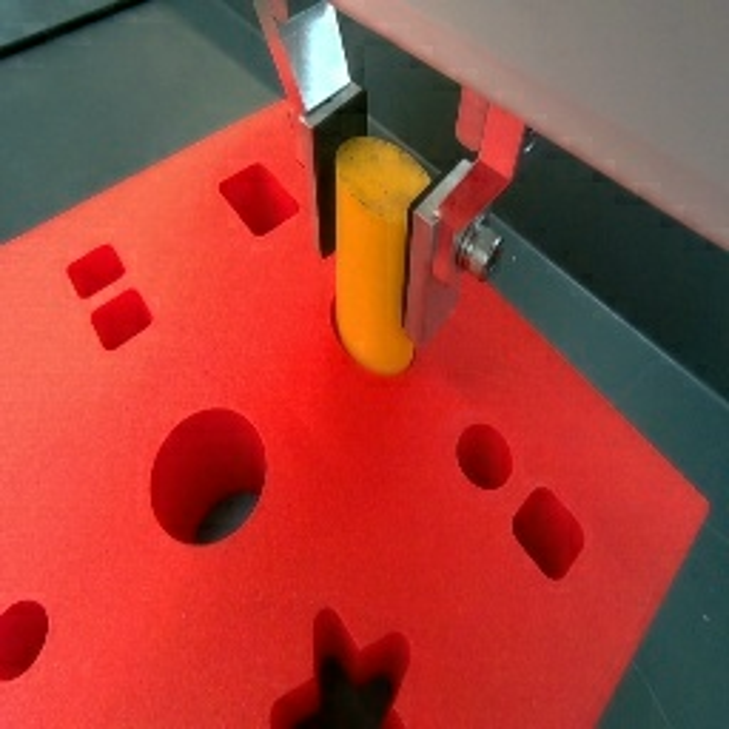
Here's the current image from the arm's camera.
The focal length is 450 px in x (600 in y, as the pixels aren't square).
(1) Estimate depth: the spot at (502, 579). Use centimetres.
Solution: 12.8 cm.
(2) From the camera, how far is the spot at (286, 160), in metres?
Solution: 0.214 m.
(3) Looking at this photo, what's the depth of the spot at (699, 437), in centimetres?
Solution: 21.0 cm.
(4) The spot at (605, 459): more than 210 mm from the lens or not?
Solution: No.
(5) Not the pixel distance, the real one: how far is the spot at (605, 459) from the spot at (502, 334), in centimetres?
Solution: 4.8 cm.
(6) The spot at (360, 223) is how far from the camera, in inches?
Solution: 4.9 in.
